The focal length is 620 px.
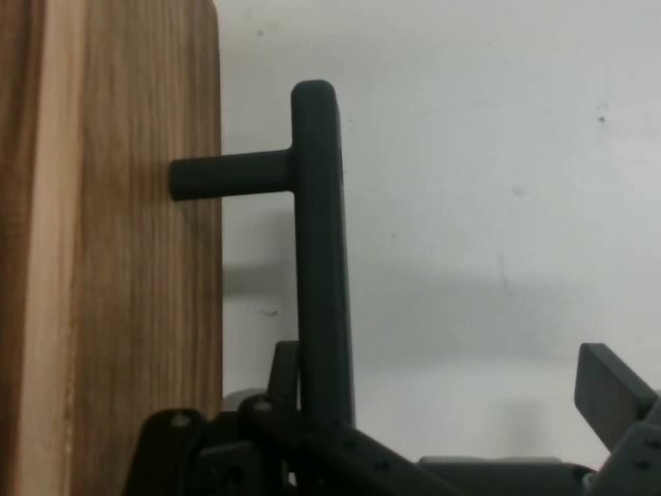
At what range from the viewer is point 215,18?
28.1cm

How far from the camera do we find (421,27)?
0.885 ft

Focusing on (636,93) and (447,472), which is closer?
(447,472)

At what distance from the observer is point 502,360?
0.775ft

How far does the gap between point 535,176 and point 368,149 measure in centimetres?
6.8

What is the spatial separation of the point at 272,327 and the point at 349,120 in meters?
0.094

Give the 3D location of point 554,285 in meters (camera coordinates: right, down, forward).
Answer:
(0.085, 0.015, 0.239)

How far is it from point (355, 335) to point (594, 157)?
0.116 m

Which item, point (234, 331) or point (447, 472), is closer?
point (447, 472)

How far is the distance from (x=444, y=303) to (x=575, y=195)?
0.215 ft

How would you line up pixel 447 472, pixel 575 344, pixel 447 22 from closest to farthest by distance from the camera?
pixel 447 472, pixel 575 344, pixel 447 22

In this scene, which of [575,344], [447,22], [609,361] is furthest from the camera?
[447,22]

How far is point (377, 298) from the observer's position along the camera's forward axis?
24.9 cm

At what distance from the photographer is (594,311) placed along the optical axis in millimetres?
234

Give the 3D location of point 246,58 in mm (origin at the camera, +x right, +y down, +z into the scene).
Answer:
(-38, -85, 282)

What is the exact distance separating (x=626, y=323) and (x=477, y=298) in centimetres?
5.3

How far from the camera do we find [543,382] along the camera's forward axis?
0.762ft

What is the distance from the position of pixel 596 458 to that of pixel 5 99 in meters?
0.215

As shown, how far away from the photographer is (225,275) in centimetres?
26.3

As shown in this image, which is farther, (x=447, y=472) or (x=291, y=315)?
(x=291, y=315)

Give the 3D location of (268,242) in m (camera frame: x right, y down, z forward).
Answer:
(-0.027, -0.002, 0.264)

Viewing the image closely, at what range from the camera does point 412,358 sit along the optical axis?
24.2cm

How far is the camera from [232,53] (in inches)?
11.16
